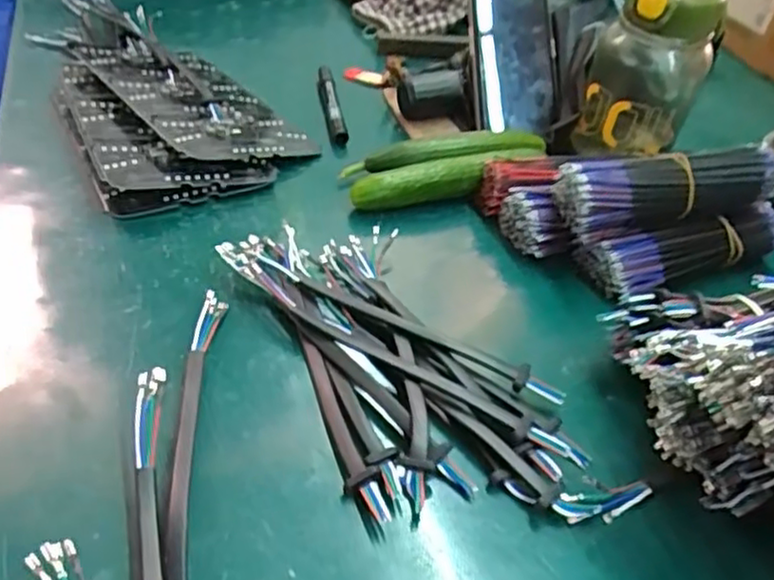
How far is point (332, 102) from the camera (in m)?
0.631
